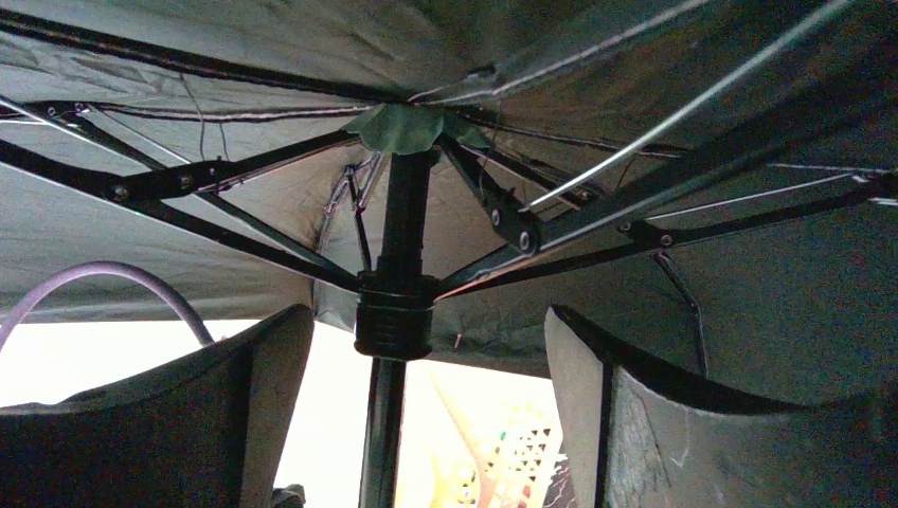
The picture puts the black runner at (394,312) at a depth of 0.160 m.
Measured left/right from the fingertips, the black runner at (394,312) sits 0.011 m to the left.
